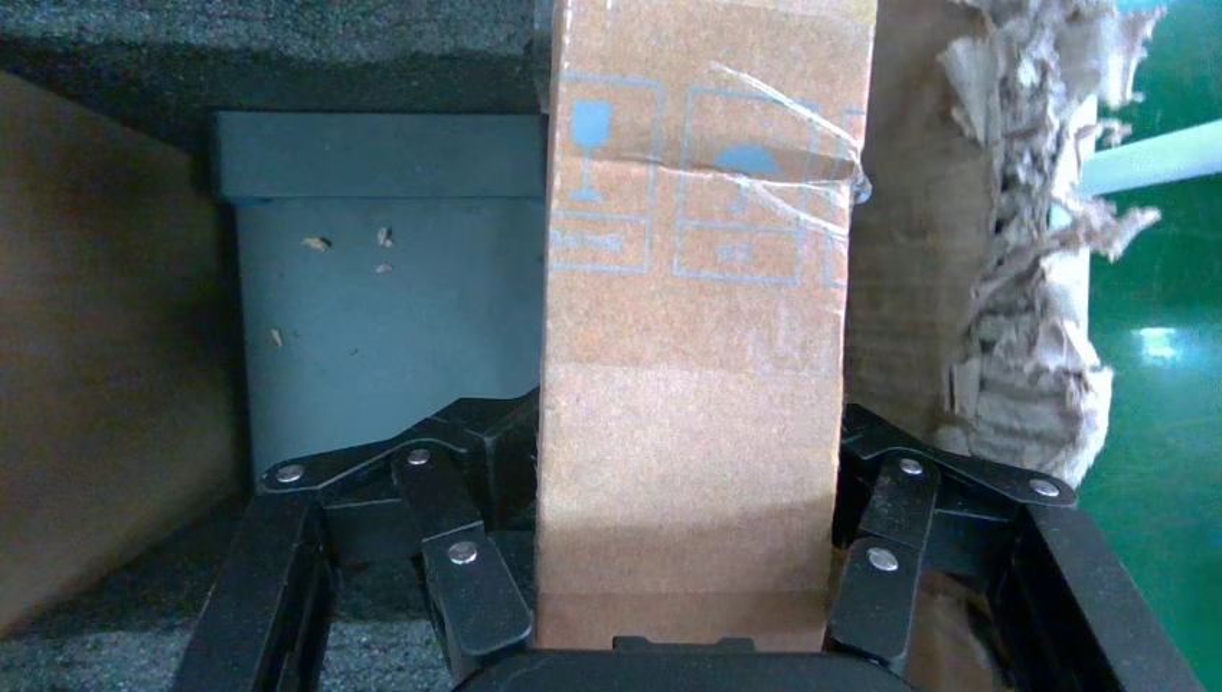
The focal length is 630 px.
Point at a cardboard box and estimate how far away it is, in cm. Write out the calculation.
Position in the image: (699, 319)
Edges: (544, 318), (843, 329)
Size in pixels = √((843 − 544)² + (329 − 318)²) = 299 px
Actual size ≈ 5.2 cm
Depth = focal length × actual size ÷ size in pixels = 630 × 5.2 ÷ 299 = 11.0 cm
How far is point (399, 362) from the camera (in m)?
0.318
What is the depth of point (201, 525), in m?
0.330
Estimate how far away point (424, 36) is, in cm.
22.5
